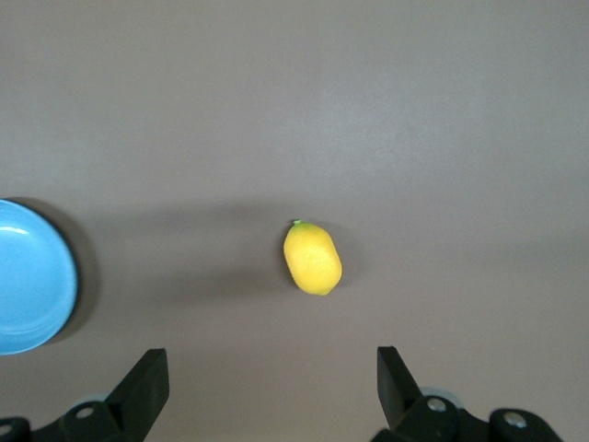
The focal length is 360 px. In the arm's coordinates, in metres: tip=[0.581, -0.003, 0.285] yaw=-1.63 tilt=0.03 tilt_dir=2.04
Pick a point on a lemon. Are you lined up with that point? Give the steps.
Lemon: pixel (314, 262)
Spot straight below the gripper: (290, 247)
Gap right in the image ~ 0.026 m
Gap up in the image ~ -0.015 m
Image right, in the arm's axes = (cos(yaw), sin(yaw)) = (cos(-1.63), sin(-1.63)) = (-0.059, -0.998)
Image up, in the arm's axes = (-sin(yaw), cos(yaw)) = (0.998, -0.059)
Move = gap right * image right + gap up * image up = 0.026 * (-0.059, -0.998) + (-0.015) * (0.998, -0.059) = (-0.017, -0.025) m
Target = tip + move = (0.581, -0.003) + (-0.017, -0.025) = (0.564, -0.028) m
Distance to move = sqrt((-0.017)**2 + (-0.025)**2) = 0.030 m
Lined up (within 0.02 m)? 0.030 >= 0.02, so no
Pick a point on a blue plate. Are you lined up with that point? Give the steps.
Blue plate: pixel (38, 266)
Spot straight below the gripper: (290, 247)
Gap right in the image ~ -0.325 m
Gap up in the image ~ -0.030 m
Image right, in the arm's axes = (cos(yaw), sin(yaw)) = (cos(-1.63), sin(-1.63)) = (-0.059, -0.998)
Image up, in the arm's axes = (-sin(yaw), cos(yaw)) = (0.998, -0.059)
Move = gap right * image right + gap up * image up = -0.325 * (-0.059, -0.998) + (-0.030) * (0.998, -0.059) = (-0.011, 0.326) m
Target = tip + move = (0.581, -0.003) + (-0.011, 0.326) = (0.570, 0.323) m
Distance to move = sqrt((-0.011)**2 + 0.326**2) = 0.326 m
Lined up (within 0.02 m)? 0.326 >= 0.02, so no
